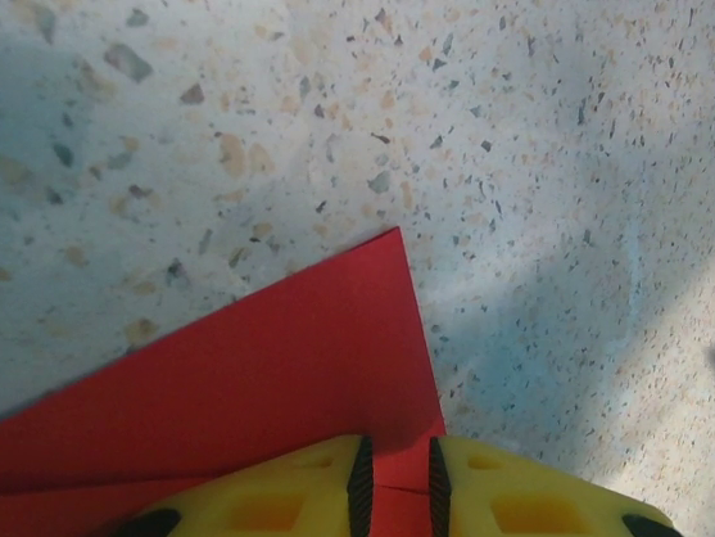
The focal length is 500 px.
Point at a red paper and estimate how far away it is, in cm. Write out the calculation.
Location: (313, 359)
Edges: (42, 400), (428, 359)
Apparent span = sqrt((428 - 42)^2 + (400 - 359)^2) = 388 px
True span: about 6.3 cm
Distance = focal length * true span / apparent span = 500 * 6.3 / 388 = 8.1 cm
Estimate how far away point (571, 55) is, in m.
0.111
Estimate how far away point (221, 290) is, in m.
0.070
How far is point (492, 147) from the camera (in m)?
0.100
